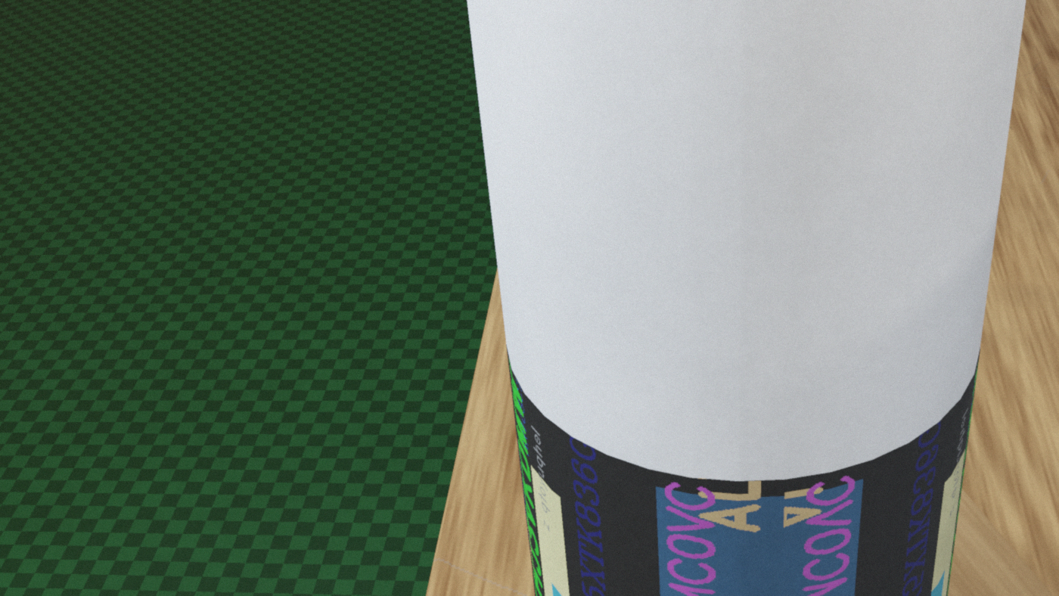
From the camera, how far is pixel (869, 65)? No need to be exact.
Looks like 18 centimetres.
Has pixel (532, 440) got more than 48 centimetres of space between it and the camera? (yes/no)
No.
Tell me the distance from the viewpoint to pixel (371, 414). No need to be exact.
Estimated at 170 centimetres.
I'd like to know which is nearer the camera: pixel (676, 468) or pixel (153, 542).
Should be pixel (676, 468).
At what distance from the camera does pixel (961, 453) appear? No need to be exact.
Its depth is about 25 centimetres.
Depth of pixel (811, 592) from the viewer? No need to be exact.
I'd estimate 24 centimetres.
